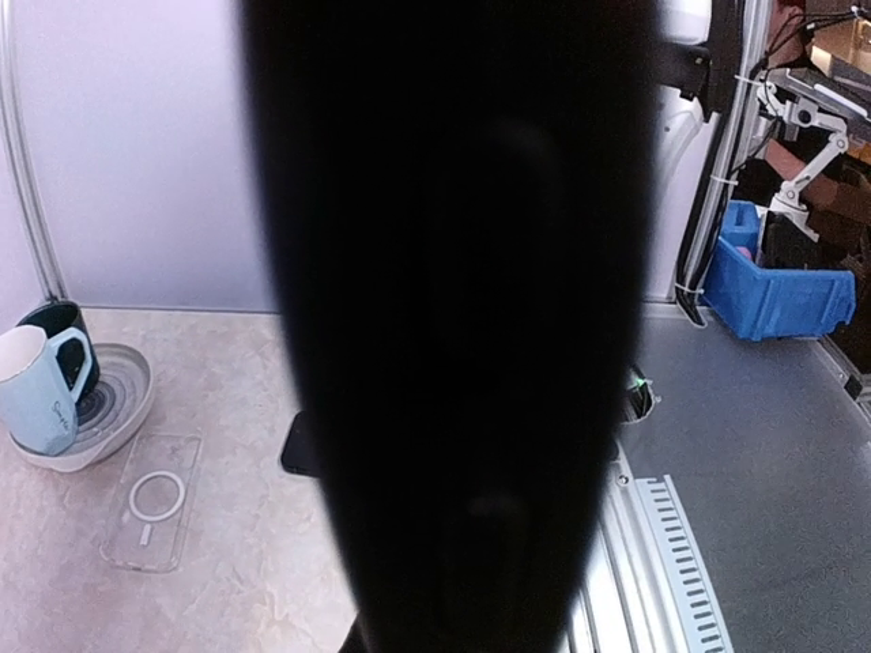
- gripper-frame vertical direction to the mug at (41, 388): down
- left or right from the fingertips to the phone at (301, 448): left
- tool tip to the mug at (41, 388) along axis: 20.2 centimetres
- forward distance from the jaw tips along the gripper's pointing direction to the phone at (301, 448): 26.9 centimetres
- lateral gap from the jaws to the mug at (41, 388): 34.5 centimetres left
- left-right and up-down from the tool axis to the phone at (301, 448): 12.5 centimetres left / 19.8 centimetres down
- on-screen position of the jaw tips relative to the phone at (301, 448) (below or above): below
